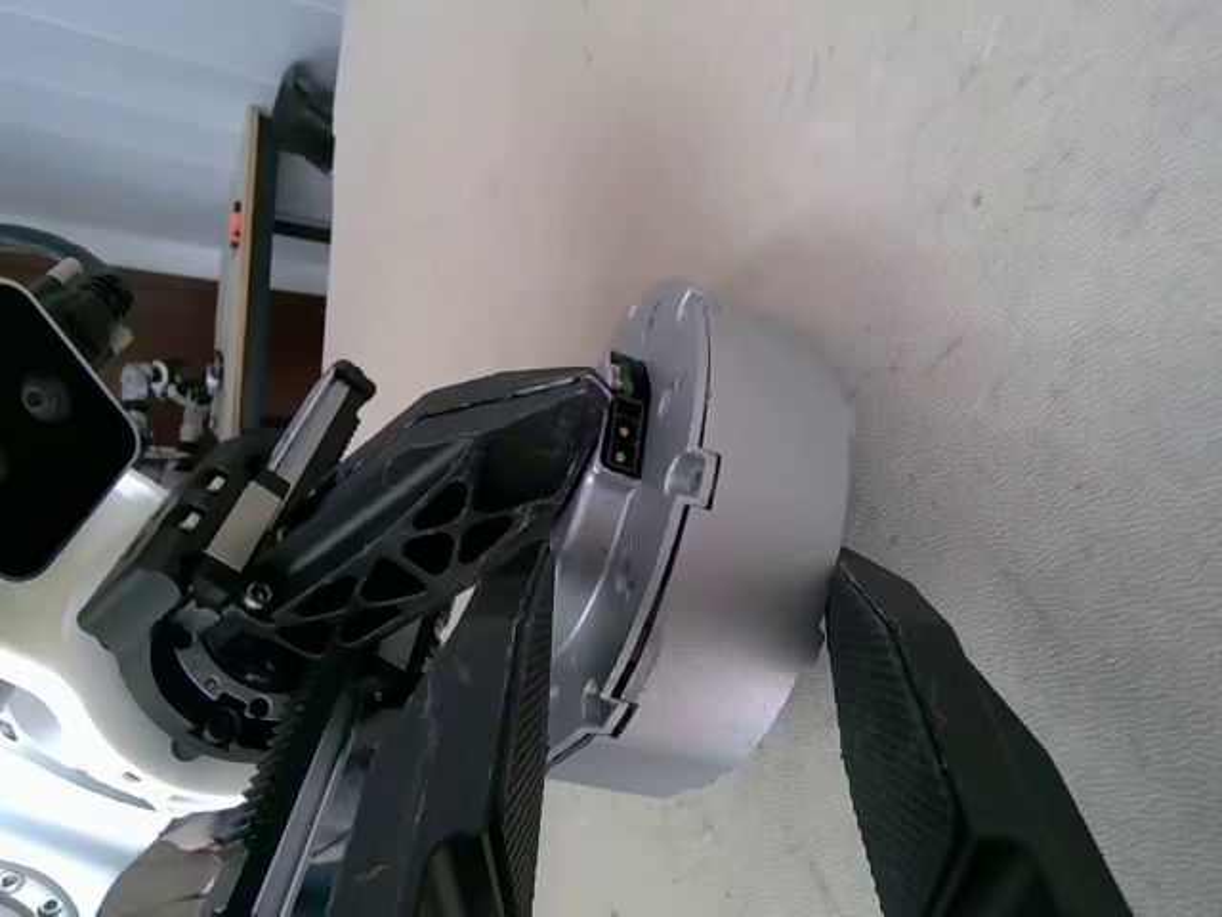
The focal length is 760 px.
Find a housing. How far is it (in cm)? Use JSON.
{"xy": [755, 499], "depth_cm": 9.9}
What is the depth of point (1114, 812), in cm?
9.0
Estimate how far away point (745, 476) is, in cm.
9.9
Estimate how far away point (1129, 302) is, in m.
0.091
